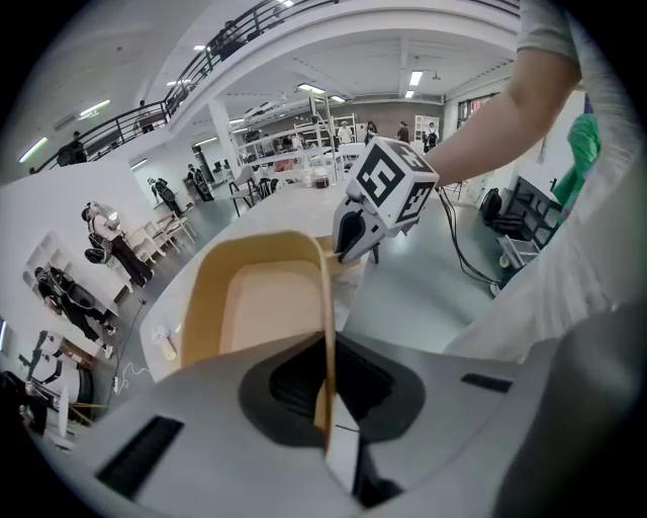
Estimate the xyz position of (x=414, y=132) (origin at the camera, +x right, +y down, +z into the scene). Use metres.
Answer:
(3.459, -4.846, 4.332)

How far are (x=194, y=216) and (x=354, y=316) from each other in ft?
15.65

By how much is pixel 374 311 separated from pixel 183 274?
111.9cm

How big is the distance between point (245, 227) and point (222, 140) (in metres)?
3.28

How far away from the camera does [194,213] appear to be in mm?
3543

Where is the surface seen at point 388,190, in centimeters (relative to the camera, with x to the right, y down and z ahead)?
(6.6, -7.0, 14.2)

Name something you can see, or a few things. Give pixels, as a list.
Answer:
- tub (267, 304)

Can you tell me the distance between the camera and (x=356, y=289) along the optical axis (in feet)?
1.09

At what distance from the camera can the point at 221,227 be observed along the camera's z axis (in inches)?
96.70

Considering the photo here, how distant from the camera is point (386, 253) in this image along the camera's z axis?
55.47 inches

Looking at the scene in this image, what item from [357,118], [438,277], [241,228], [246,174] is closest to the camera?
[241,228]

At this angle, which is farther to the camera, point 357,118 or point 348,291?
point 357,118

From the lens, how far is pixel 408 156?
0.13 metres

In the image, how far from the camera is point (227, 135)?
2.24 m

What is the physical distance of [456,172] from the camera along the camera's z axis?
0.16m

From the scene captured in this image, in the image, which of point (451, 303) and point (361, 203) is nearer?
point (361, 203)

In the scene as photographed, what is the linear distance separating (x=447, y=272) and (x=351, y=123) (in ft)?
21.96

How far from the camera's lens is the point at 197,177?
11.933ft
